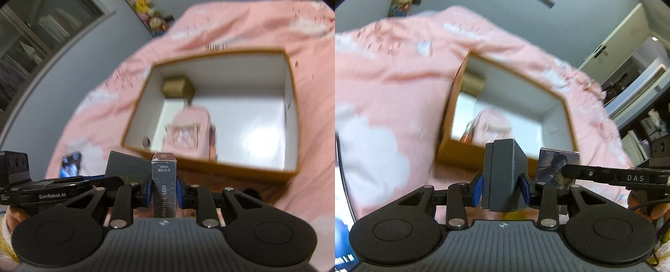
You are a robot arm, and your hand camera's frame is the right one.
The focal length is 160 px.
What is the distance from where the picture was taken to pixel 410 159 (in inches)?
6.73

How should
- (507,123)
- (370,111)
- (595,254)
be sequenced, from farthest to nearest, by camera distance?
(507,123), (370,111), (595,254)

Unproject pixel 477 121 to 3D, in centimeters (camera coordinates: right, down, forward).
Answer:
(-5.2, -3.4, 30.2)

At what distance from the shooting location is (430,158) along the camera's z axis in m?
0.221

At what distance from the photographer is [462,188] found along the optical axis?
104 mm

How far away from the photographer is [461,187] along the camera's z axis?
0.104 meters

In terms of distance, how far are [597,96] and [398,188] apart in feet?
5.106

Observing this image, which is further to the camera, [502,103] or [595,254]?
[502,103]

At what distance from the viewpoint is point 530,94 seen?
0.414 m

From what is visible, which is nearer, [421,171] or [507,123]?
[421,171]

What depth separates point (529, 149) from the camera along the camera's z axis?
42.3 centimetres

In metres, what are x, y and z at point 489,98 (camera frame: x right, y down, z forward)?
(-0.037, -0.113, 0.419)

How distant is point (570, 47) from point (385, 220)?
7.612 ft

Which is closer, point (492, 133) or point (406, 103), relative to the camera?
point (406, 103)

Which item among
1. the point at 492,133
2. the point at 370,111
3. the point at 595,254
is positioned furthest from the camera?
the point at 492,133

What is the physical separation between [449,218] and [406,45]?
47.2 cm

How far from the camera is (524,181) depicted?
0.422 feet

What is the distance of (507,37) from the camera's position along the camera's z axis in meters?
0.629

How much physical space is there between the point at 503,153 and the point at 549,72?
0.733m

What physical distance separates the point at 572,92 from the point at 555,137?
0.593m

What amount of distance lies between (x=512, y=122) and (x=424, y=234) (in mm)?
396

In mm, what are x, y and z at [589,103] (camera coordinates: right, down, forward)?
(619, -256, 976)

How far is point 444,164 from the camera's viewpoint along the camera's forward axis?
0.275 meters
